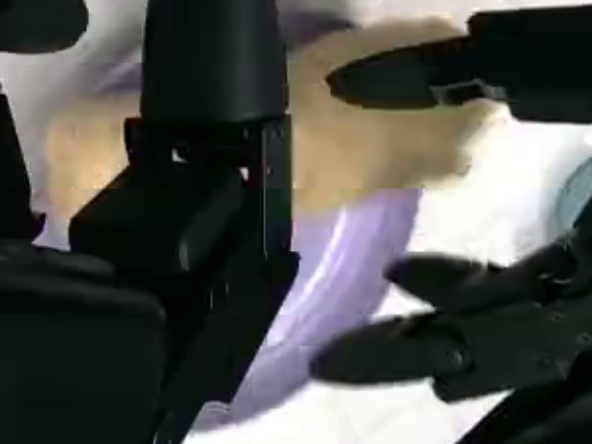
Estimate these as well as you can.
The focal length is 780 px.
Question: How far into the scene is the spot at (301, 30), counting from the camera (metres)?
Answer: Roughly 0.348 metres.

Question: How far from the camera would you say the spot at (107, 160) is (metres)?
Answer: About 0.268 metres from the camera.

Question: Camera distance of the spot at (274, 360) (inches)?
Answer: I'd estimate 16.6 inches.

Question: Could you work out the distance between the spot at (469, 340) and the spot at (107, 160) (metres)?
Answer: roughly 0.132 metres

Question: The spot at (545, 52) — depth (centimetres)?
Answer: Estimated at 24.8 centimetres.

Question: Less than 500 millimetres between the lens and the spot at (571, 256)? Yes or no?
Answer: yes

